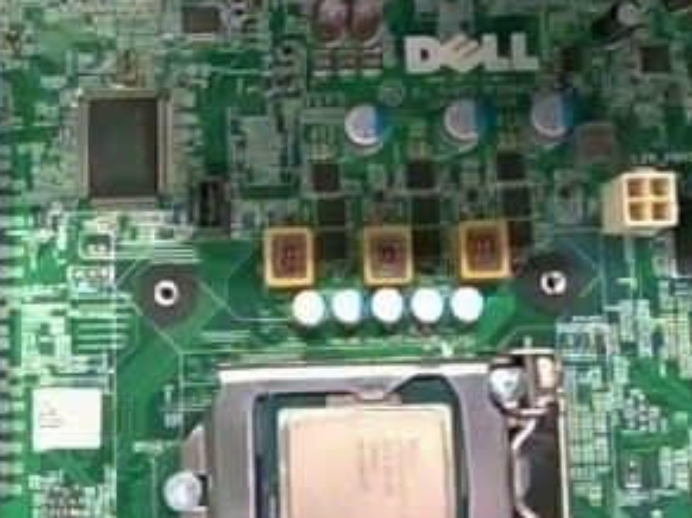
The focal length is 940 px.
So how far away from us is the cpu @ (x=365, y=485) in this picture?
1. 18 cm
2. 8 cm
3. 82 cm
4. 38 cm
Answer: 1. 18 cm
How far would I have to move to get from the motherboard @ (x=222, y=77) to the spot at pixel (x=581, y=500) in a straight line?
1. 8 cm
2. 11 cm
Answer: 2. 11 cm
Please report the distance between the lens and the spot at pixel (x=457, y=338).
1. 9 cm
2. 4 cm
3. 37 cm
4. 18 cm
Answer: 4. 18 cm
